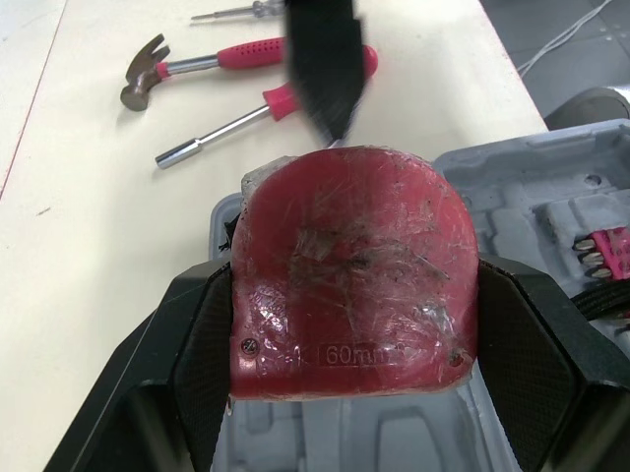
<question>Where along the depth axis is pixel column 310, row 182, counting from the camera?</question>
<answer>8.8 centimeters.</answer>
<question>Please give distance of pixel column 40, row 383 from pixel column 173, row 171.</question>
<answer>15.0 centimeters.</answer>
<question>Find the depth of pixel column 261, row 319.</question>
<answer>8.5 centimeters.</answer>
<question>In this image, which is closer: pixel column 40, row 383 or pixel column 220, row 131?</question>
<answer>Pixel column 40, row 383.</answer>
